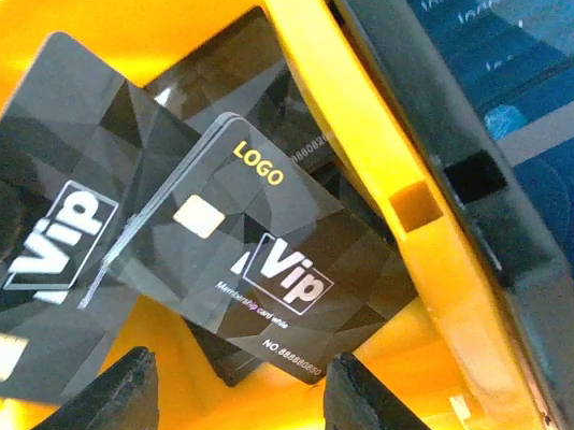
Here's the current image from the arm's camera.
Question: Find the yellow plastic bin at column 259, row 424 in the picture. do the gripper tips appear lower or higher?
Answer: Higher.

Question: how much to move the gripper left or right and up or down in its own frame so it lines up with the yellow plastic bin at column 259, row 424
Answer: 0.4 centimetres right, 3.7 centimetres down.

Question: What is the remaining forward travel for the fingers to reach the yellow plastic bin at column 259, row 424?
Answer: 1.3 centimetres forward.

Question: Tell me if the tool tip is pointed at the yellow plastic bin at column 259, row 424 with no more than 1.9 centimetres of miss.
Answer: No.

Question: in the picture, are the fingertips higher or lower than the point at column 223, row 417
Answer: Higher.

